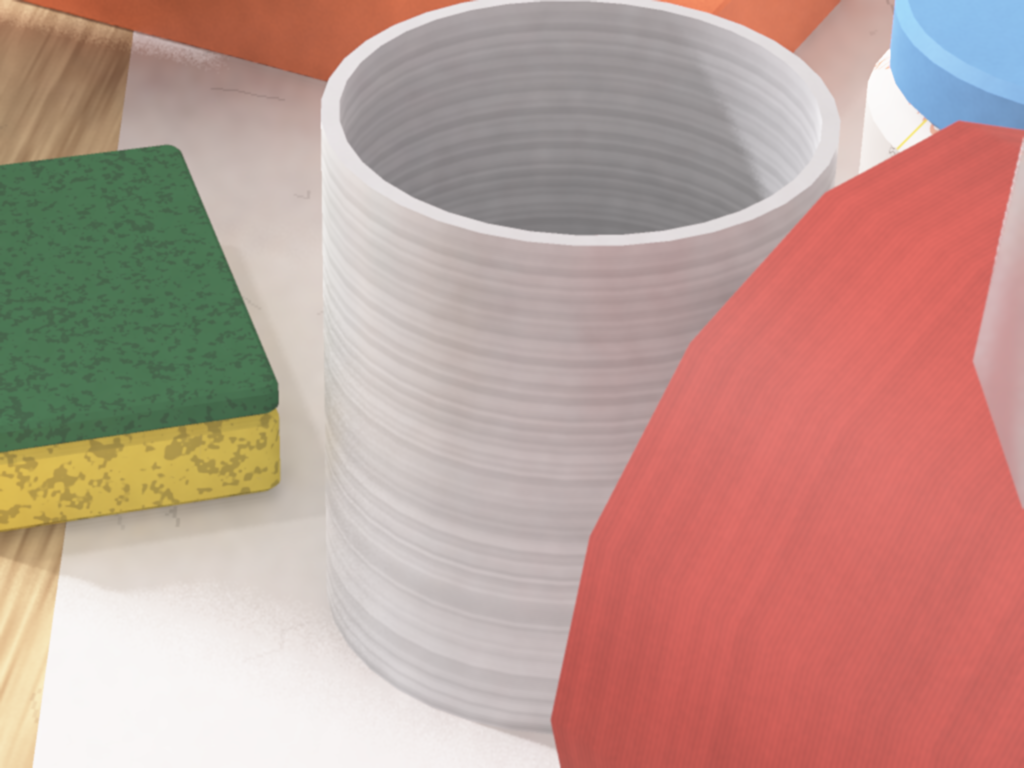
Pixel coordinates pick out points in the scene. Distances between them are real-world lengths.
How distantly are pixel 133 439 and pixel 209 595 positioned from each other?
3.3cm

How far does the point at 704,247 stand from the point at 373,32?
0.792 ft

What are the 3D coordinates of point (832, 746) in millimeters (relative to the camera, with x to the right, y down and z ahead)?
(33, 37, 313)

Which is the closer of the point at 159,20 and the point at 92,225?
the point at 92,225

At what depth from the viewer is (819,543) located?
31.5 centimetres

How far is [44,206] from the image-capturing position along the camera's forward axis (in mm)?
610

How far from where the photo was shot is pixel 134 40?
722 mm

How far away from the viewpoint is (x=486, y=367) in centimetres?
47.8

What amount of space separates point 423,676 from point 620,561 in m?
0.20

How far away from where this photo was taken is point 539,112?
1.780 ft

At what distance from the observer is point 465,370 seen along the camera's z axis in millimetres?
480

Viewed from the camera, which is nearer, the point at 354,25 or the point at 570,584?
the point at 570,584

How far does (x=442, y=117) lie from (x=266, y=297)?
10.6 cm

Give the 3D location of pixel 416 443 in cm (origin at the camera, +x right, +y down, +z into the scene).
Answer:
(-1.6, 1.0, 49.4)

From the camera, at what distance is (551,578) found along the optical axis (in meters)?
0.50

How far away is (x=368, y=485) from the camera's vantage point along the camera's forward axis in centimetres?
50.8

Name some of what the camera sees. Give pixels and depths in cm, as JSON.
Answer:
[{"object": "mug", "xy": [521, 329], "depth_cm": 47.2}]

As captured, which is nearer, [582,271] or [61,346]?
[582,271]
